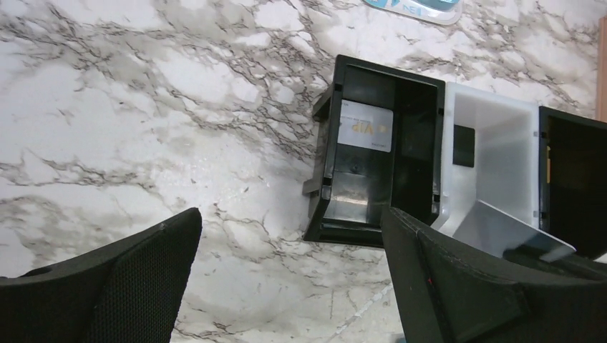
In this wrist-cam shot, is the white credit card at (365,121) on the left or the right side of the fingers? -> right
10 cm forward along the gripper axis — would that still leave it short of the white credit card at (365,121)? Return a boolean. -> true
